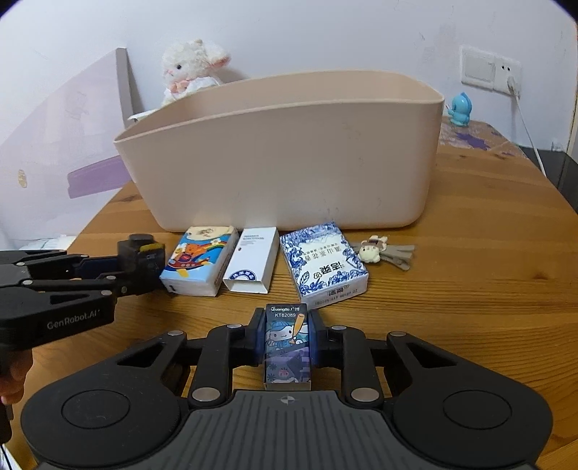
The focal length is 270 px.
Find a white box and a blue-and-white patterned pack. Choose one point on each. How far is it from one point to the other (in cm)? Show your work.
White box: at (249, 270), depth ≈ 20.4 cm
Blue-and-white patterned pack: at (328, 273), depth ≈ 18.0 cm
Difference across the image ≈ 5.5 cm
Depth difference = 20.4 - 18.0 = 2.4 cm
Straight-line distance = √(difference across the image² + depth difference²) = √(5.5² + 2.4²) = 6.0 cm
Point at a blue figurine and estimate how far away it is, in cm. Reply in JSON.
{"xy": [460, 110], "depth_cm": 40.5}
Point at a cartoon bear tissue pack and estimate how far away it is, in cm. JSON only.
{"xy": [197, 263], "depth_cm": 20.7}
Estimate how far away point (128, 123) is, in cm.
55.2
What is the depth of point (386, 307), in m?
0.179
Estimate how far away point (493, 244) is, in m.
0.201
